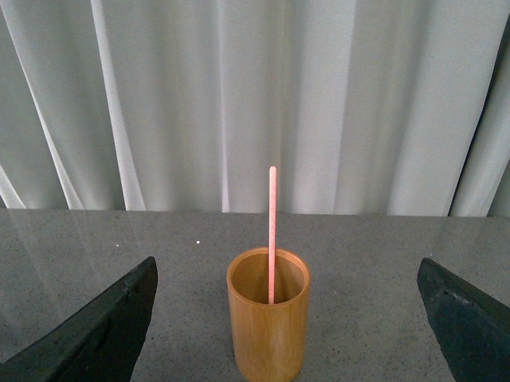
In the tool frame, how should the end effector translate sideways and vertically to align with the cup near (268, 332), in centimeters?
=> right by 0.3 cm, then down by 19.0 cm
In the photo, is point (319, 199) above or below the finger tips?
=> above
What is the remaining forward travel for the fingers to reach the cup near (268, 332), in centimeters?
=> 11.6 cm
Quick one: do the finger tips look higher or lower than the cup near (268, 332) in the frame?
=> higher
